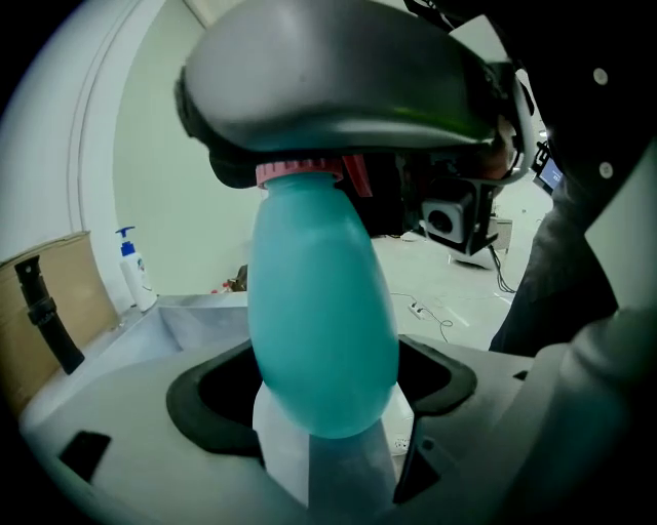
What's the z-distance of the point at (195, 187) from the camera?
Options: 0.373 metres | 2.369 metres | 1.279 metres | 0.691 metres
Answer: 0.691 metres
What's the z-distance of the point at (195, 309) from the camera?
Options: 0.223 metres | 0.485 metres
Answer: 0.223 metres
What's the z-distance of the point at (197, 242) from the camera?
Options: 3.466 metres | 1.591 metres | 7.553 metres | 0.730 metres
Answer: 0.730 metres
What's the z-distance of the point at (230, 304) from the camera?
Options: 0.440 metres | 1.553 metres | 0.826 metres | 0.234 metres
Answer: 0.234 metres
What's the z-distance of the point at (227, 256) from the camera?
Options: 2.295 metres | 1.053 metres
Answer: 1.053 metres
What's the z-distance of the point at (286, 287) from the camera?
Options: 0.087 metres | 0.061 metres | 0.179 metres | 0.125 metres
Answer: 0.061 metres
